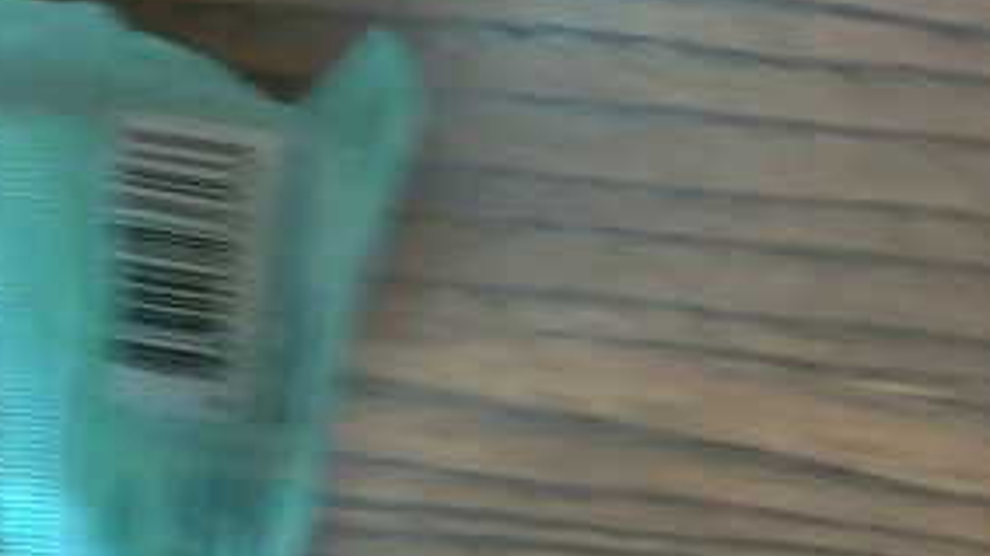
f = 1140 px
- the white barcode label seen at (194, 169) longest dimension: 30 mm.
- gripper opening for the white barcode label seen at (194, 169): 14 mm.
